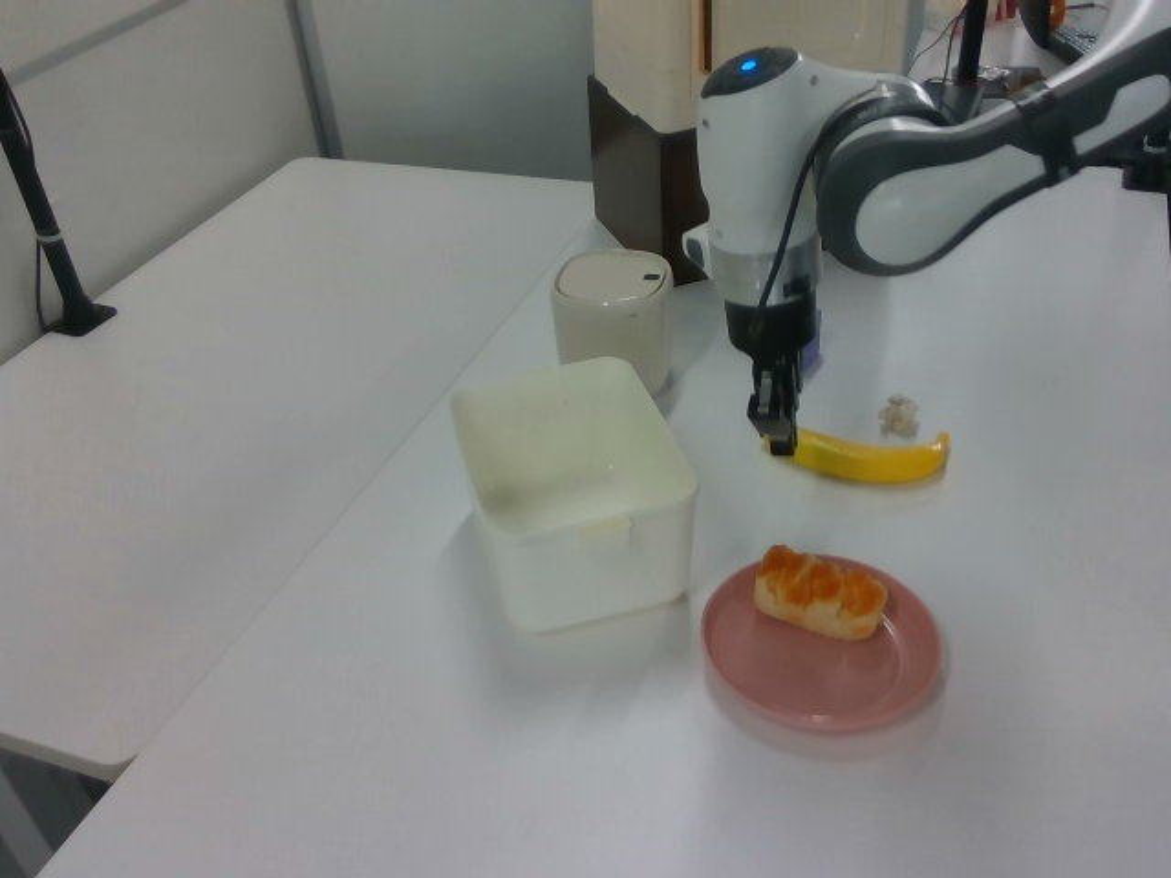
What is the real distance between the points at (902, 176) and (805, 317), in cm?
19.5
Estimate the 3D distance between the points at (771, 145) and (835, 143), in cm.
4.6
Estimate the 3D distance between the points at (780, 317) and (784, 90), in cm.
18.4
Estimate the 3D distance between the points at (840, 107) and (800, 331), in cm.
18.3
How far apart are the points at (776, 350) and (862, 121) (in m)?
0.206
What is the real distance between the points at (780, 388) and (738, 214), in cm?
16.7
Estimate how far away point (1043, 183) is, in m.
0.732
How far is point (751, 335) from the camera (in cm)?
90.5
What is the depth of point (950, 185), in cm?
72.1
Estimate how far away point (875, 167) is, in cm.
72.4
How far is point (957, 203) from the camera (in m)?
0.727
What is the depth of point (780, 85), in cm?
77.6
